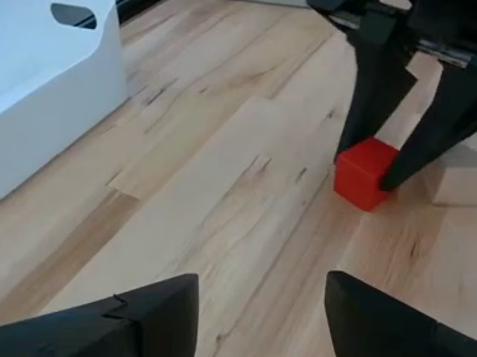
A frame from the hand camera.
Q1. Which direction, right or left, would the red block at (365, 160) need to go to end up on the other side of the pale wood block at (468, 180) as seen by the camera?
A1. Right

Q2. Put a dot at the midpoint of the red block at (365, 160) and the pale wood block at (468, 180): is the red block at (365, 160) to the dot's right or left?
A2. Left

